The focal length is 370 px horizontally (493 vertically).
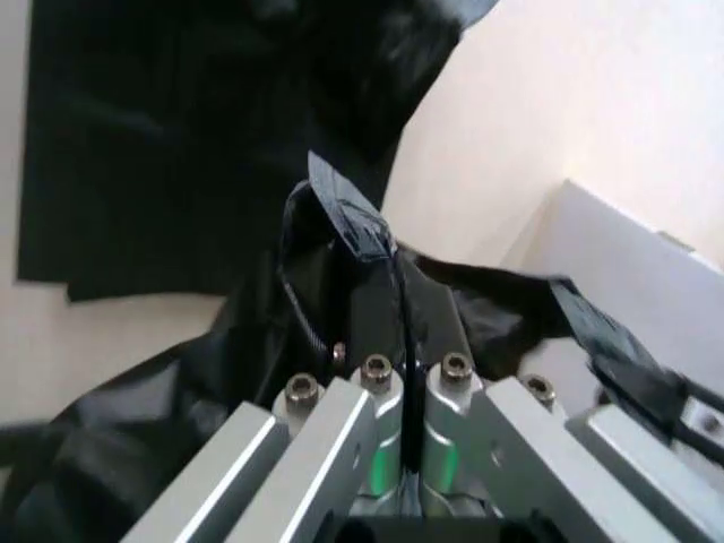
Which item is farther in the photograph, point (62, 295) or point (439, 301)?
point (62, 295)

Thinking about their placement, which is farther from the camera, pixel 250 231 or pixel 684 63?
pixel 684 63

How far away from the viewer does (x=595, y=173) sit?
2.340 feet

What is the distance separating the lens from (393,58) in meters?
0.316

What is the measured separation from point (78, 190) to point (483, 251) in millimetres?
572

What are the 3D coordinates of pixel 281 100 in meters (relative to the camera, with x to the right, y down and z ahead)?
(-0.075, -0.124, 0.348)

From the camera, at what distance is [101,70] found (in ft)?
0.902

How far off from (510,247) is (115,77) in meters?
0.621

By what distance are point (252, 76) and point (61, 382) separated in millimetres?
344

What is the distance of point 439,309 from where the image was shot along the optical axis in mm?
109

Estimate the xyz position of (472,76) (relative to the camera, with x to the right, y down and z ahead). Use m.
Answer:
(0.152, -0.199, 0.493)

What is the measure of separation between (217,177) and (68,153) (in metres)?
0.113

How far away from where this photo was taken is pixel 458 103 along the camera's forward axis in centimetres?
50.0

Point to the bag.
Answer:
[225, 372]

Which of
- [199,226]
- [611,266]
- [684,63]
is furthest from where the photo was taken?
[684,63]

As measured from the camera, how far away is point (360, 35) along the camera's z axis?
318 millimetres

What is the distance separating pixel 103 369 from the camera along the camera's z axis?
1.411 ft

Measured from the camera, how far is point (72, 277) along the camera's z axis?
320 mm
